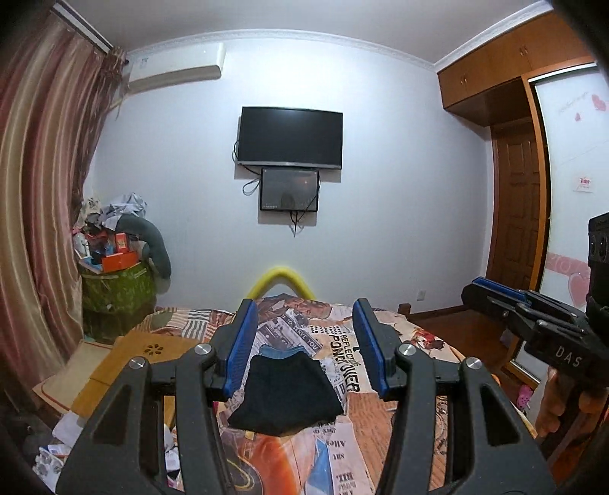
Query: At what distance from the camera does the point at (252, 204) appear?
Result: 161 centimeters from the camera.
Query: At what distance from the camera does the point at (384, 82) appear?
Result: 158 centimeters from the camera.
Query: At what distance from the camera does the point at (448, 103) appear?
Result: 160 centimeters from the camera.
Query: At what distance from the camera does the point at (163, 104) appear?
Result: 136 centimeters from the camera.
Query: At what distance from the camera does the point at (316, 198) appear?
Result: 159 centimeters from the camera.
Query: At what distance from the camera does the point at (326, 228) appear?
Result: 171 centimeters from the camera.
